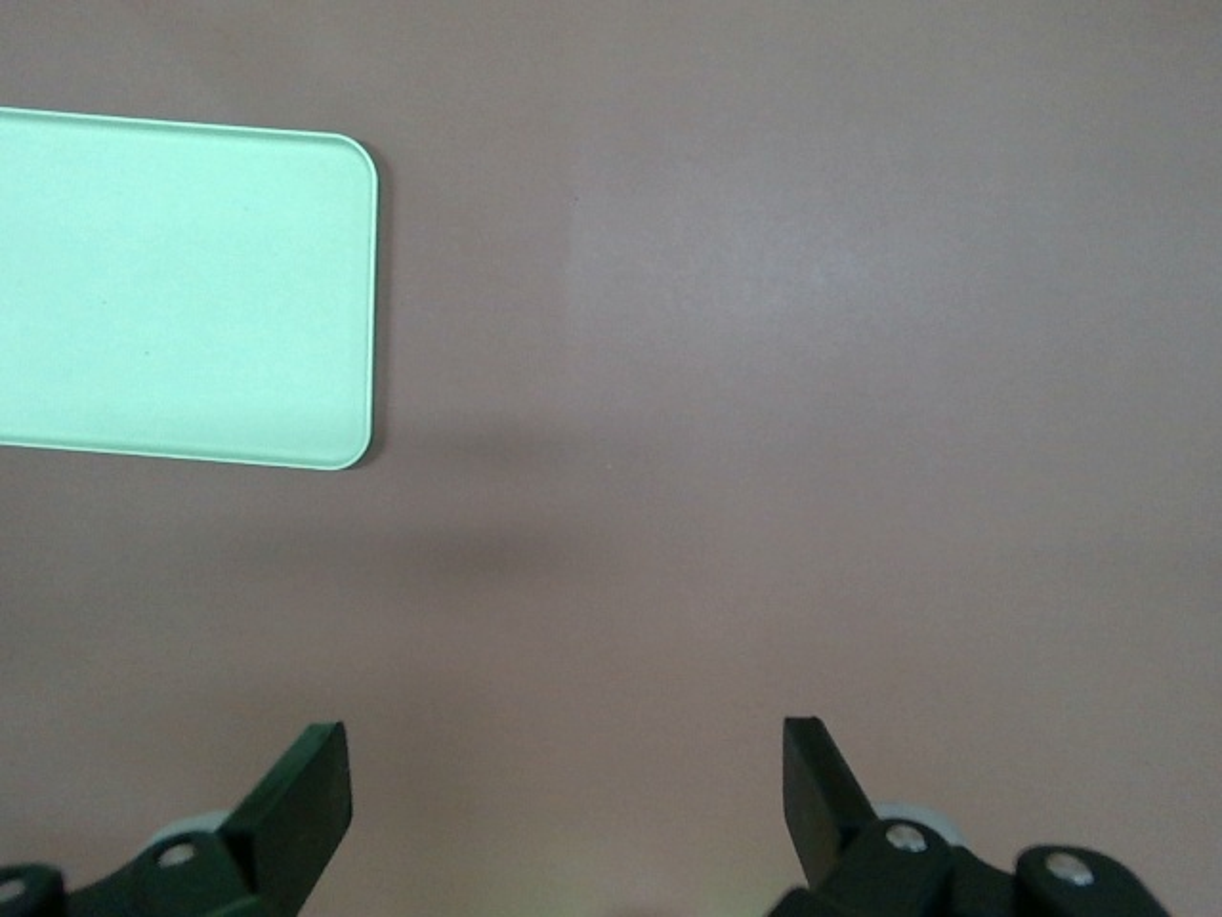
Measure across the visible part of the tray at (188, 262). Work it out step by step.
Physical size: about 26.5 cm
Edges: (171, 455), (196, 125)
Size in pixels = sqrt((196 - 171)^2 + (455 - 125)^2) = 331 px
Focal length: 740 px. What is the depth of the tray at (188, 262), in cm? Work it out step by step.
Depth = focal length * physical size / size in pixels = 740 * 26.5 / 331 = 59.2 cm
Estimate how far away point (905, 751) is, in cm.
65.2
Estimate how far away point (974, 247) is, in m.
0.577
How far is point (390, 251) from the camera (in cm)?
59.0
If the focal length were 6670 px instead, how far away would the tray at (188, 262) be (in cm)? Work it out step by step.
Depth = focal length * physical size / size in pixels = 6670 * 26.5 / 331 = 534.0 cm
